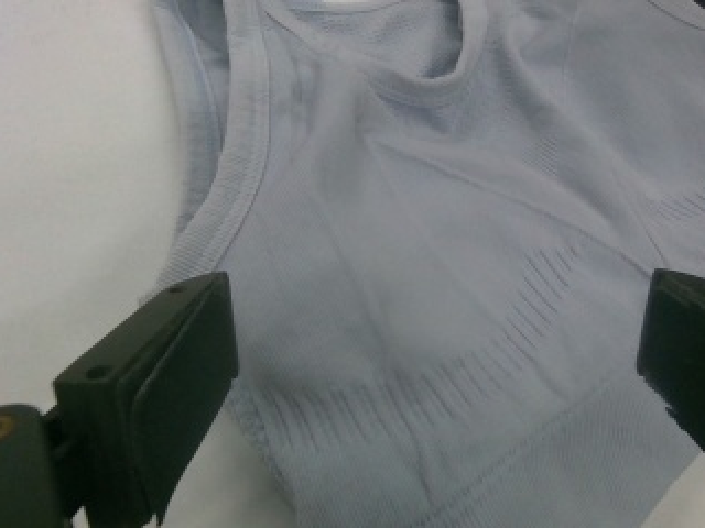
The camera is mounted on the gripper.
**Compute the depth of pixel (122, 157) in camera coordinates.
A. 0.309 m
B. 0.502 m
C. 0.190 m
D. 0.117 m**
C

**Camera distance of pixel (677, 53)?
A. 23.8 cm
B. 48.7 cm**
A

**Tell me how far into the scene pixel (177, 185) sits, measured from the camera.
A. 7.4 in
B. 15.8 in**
A

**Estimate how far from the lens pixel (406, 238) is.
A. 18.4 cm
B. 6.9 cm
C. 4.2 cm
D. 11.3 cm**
A

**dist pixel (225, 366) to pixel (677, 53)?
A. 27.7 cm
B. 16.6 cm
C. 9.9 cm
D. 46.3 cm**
A

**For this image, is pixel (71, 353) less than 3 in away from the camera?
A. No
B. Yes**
A

